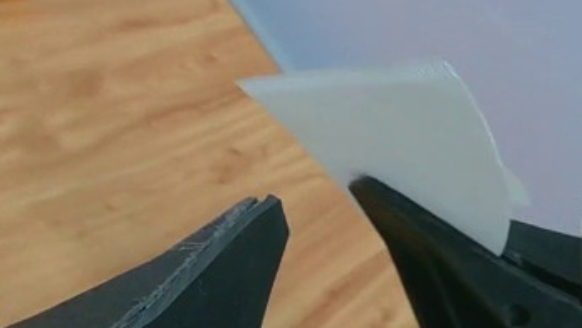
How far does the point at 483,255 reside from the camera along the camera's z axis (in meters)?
0.24

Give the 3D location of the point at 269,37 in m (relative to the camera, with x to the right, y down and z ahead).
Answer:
(-0.025, -0.168, 0.975)

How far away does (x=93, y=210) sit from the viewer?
26.34 inches

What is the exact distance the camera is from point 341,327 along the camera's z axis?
751mm

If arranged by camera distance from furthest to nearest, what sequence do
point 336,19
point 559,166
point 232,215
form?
point 336,19 > point 559,166 > point 232,215

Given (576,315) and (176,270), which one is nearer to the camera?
(176,270)

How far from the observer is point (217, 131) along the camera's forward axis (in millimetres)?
797

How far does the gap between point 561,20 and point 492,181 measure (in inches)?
22.99

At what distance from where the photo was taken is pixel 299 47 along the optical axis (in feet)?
3.17

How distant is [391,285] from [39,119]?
0.40 meters

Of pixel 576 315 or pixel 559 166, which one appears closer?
pixel 576 315

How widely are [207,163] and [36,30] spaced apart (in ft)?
0.66

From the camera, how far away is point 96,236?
0.66m

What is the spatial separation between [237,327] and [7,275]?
0.52 meters

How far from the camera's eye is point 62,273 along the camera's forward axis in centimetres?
62.4

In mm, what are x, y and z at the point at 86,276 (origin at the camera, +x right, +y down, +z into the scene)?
(-160, 91, 633)

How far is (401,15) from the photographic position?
0.86 metres

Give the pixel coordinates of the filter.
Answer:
(401, 134)
